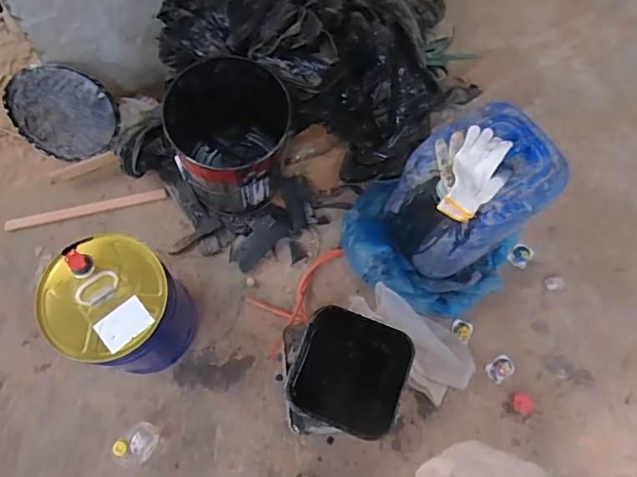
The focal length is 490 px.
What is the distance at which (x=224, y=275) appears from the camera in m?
1.326

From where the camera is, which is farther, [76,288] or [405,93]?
[405,93]

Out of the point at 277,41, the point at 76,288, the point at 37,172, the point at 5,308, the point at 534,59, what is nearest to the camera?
the point at 76,288

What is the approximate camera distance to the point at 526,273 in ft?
4.497

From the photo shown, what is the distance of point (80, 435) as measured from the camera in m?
1.168

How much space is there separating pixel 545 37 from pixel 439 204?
1002 mm

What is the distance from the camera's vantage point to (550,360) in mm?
1289

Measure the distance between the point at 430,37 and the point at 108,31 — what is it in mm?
916

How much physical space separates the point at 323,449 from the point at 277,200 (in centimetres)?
67.2

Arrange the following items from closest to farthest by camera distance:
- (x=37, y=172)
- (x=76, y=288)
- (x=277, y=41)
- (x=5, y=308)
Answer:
1. (x=76, y=288)
2. (x=277, y=41)
3. (x=5, y=308)
4. (x=37, y=172)

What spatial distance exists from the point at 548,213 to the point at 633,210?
0.246 m

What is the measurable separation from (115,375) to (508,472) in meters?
1.101

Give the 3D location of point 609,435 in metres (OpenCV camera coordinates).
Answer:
(0.727, 0.495, 1.262)

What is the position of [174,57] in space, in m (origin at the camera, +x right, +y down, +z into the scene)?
(-0.379, -0.479, 1.259)

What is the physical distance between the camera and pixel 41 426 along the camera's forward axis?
45.30 inches

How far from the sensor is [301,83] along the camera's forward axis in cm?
117.1

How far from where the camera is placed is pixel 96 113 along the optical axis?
130.2 cm

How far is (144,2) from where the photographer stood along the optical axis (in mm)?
1223

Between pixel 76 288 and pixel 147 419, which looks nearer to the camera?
pixel 76 288

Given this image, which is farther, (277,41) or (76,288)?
(277,41)

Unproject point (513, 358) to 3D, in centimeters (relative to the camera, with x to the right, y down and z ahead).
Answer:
(50.4, 31.2, 129.5)

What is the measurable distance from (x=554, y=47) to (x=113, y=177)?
146.6 cm

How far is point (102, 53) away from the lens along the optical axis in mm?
1302
